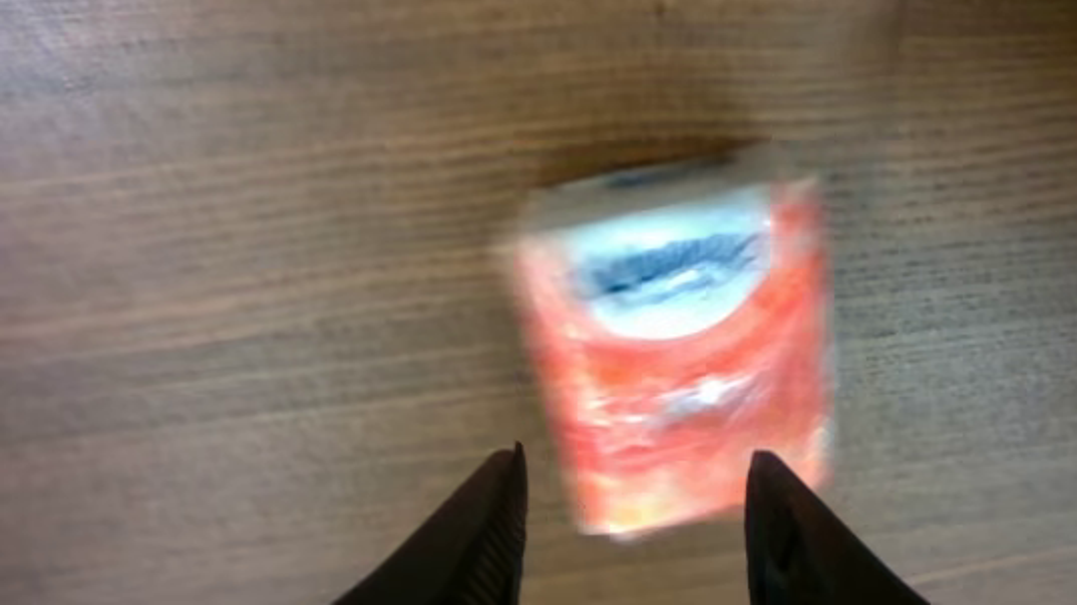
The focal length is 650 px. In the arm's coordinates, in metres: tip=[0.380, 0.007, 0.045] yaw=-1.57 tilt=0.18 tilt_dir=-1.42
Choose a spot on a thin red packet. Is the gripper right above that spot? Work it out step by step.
Thin red packet: at (670, 251)
Where the gripper would land: (604, 360)
Offset right in the image ≈ 0.012 m
Offset up in the image ≈ 0.022 m
Image right, in the arm's axes = (cos(yaw), sin(yaw)) = (cos(-1.57), sin(-1.57)) = (0.001, -1.000)
Image up, in the arm's axes = (-sin(yaw), cos(yaw)) = (1.000, 0.001)
Move = offset right × image right + offset up × image up = 0.012 × (0.001, -1.000) + 0.022 × (1.000, 0.001) = (0.022, -0.012) m
Target = tip + move = (0.380, 0.007) + (0.022, -0.012) = (0.402, -0.005) m
Distance to move = √(0.022² + (-0.012)²) = 0.025 m
Lined up (within 0.02 m)? 0.025 ≥ 0.02, so no
